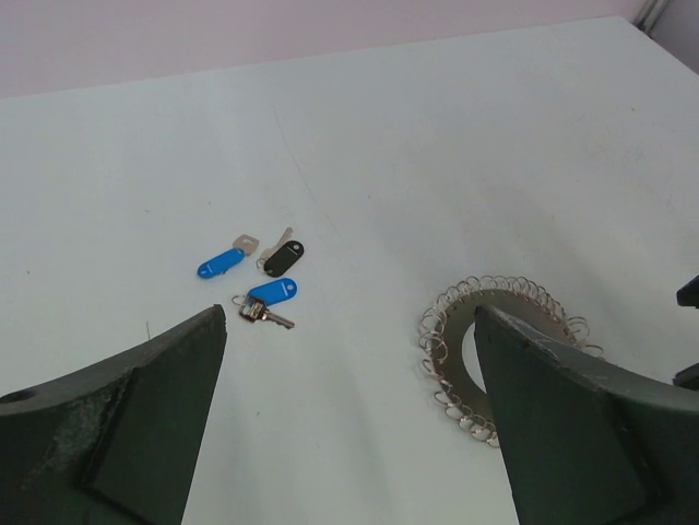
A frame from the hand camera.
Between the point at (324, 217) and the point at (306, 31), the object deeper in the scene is the point at (306, 31).
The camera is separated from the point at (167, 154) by 49.4 cm.
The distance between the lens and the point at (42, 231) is 42.1 cm.
